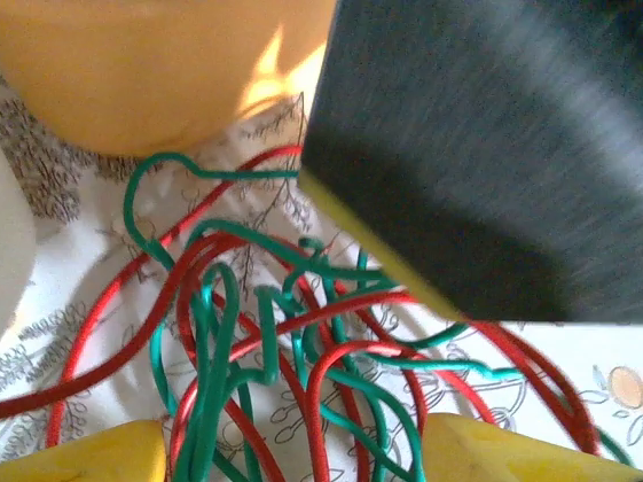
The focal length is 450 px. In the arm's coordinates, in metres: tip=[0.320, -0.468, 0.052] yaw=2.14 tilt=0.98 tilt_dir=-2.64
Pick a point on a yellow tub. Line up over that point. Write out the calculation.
Yellow tub: at (126, 77)
Where the gripper would land: (282, 459)
Offset right in the picture ≈ -0.045 m
Offset up in the picture ≈ 0.084 m
Picture right, in the arm's axes = (cos(yaw), sin(yaw)) = (cos(2.14), sin(2.14)) = (-0.539, 0.842)
Picture up, in the arm's axes = (-sin(yaw), cos(yaw)) = (-0.842, -0.539)
Move = offset right × picture right + offset up × picture up = -0.045 × (-0.539, 0.842) + 0.084 × (-0.842, -0.539) = (-0.046, -0.083) m
Goal = tip + move = (0.320, -0.468) + (-0.046, -0.083) = (0.274, -0.551) m
Length of the move = √((-0.046)² + (-0.083)²) = 0.095 m
Lined up already (within 0.02 m)? 0.095 ≥ 0.02, so no
